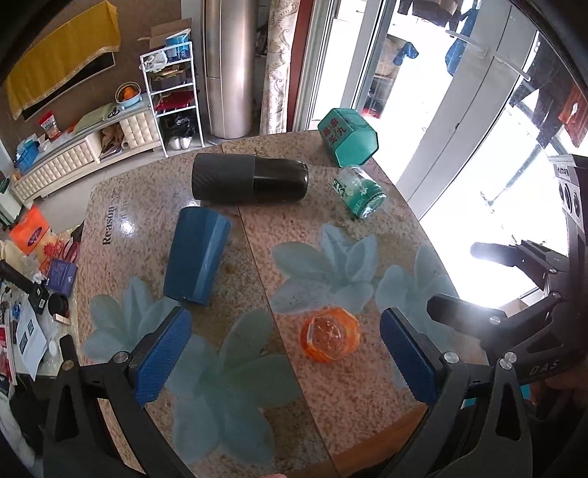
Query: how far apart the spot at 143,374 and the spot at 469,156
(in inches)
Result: roughly 30.3 in
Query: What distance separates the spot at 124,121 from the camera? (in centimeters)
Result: Roughly 111.6 cm from the viewpoint.
